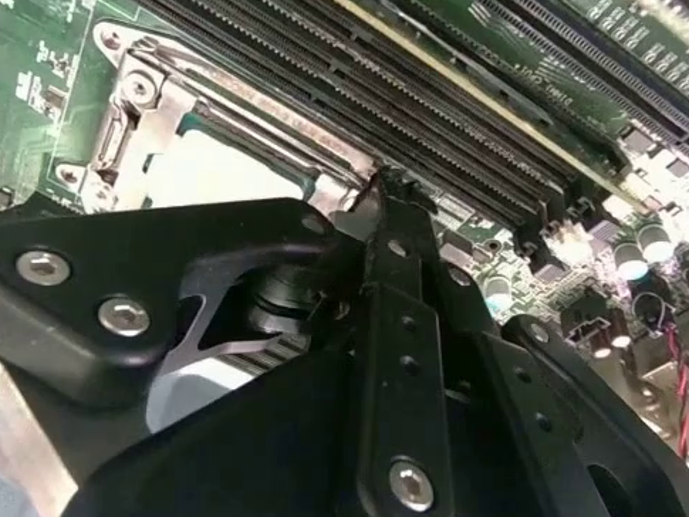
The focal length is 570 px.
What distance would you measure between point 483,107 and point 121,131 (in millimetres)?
102

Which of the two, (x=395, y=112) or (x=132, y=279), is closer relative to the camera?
(x=132, y=279)

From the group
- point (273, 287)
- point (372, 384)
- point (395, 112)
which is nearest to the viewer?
point (372, 384)

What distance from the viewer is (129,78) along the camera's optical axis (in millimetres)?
149

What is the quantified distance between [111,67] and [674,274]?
179mm

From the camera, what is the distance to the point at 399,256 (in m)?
0.12

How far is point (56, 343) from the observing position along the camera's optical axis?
0.07 m

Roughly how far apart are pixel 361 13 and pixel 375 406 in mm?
94

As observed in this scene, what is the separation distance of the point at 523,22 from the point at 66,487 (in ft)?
0.39

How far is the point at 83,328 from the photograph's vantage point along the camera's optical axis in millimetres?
67

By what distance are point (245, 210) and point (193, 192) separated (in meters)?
0.07

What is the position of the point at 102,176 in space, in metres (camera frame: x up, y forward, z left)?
(0.026, 0.176, 0.075)

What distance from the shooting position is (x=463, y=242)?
6.96 inches

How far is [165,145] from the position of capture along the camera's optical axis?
0.531 ft

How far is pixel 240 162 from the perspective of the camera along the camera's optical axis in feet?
0.53

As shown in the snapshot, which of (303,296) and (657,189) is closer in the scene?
(303,296)

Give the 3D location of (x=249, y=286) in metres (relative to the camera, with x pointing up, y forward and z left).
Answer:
(-0.005, 0.109, 0.018)

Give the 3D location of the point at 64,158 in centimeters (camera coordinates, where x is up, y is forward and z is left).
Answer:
(3.2, 18.1, 9.0)

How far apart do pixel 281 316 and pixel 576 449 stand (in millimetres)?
57

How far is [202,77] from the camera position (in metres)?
0.15

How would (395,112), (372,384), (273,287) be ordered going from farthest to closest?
(395,112) → (273,287) → (372,384)

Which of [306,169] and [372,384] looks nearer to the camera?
[372,384]

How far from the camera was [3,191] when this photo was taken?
0.641 ft
